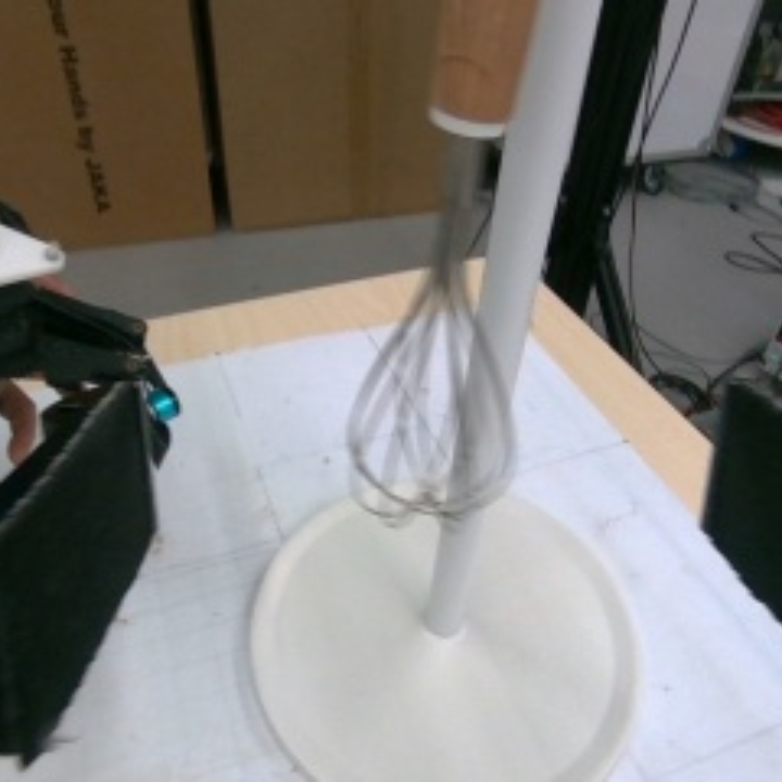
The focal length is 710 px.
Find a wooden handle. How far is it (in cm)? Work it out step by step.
Location: (477, 47)
Endpoints: (439, 59), (520, 68)
Span in pixels = √((520 - 439)² + (68 - 59)²) = 81 px
True span ≈ 1.5 cm
Depth = focal length × true span / span in pixels = 710 × 1.5 / 81 = 13.1 cm
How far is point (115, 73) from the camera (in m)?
1.83
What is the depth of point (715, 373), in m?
1.72
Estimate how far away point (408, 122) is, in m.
2.10
